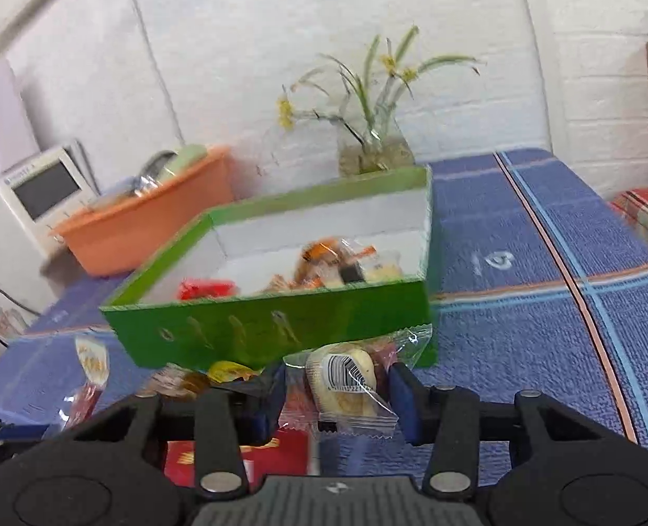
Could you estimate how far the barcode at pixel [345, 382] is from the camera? 129 mm.
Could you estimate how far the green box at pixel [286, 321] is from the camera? 249 mm.
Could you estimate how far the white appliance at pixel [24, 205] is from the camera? 636 mm.
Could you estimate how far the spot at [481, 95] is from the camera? 553 mm.
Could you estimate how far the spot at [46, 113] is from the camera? 749 mm.
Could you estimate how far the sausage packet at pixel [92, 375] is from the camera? 213 mm.
